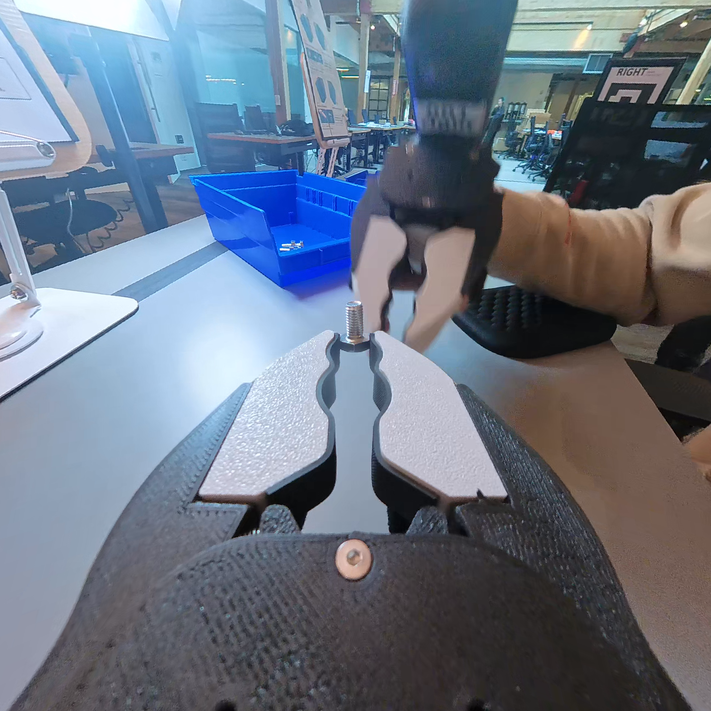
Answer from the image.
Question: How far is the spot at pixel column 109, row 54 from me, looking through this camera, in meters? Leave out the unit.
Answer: 3.450

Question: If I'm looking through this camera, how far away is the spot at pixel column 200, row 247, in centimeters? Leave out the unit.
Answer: 53.5

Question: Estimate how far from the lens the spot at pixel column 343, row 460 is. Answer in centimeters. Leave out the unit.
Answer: 21.3

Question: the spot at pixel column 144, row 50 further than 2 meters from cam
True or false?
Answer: True.

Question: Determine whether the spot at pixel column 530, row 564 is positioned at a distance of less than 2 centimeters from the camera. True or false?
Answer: False.

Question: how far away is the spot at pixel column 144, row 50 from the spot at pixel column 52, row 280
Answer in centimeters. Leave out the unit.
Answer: 599.1

